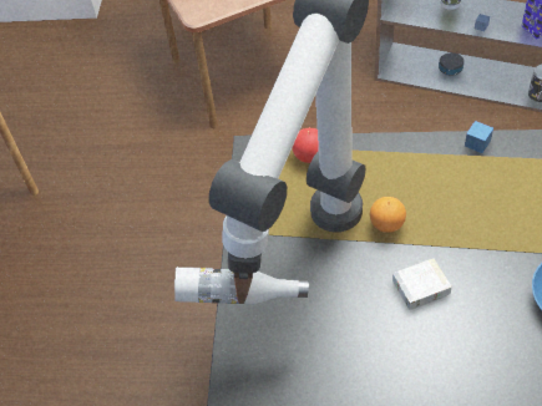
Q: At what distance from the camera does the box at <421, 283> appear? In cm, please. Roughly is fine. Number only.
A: 158
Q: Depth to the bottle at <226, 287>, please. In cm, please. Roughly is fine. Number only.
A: 139
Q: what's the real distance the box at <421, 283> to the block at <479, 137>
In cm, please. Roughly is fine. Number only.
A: 39
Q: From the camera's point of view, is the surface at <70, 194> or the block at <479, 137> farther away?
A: surface at <70, 194>
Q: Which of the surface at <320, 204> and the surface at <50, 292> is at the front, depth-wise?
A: surface at <320, 204>
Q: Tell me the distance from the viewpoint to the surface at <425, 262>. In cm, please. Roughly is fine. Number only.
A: 161
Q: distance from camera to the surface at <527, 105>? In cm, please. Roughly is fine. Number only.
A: 277
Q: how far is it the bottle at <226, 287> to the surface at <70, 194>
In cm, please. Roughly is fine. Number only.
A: 144
